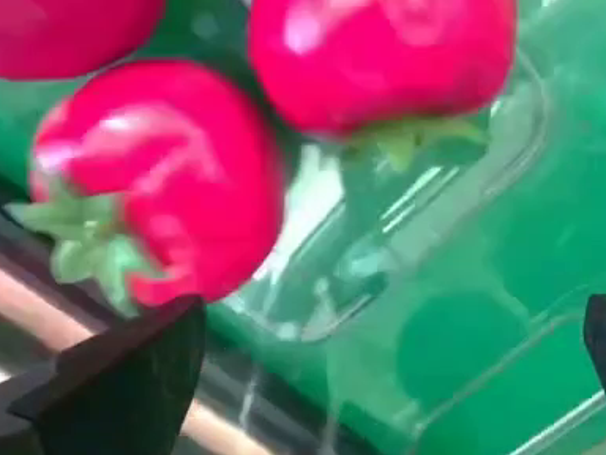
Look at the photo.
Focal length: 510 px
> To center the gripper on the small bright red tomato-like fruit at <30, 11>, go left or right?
Left.
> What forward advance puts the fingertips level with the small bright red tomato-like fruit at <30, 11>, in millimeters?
Approx. 26 millimeters.
